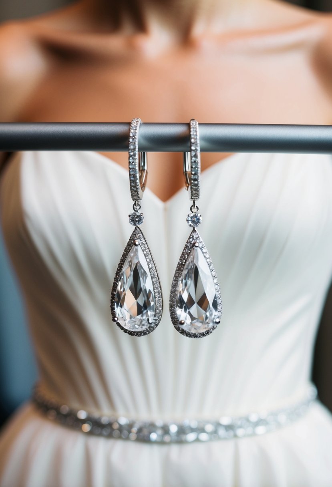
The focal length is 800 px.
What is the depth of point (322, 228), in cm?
23.6
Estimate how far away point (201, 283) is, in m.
0.162
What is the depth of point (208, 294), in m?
0.163
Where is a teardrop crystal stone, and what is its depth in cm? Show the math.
Location: (136, 289)
Edge pixels: (136, 227), (137, 335)
Size in pixels = √((137 - 136)² + (335 - 227)²) = 108 px
True size ≈ 2.2 cm
Depth = focal length × true size / size in pixels = 800 × 2.2 / 108 = 16.3 cm
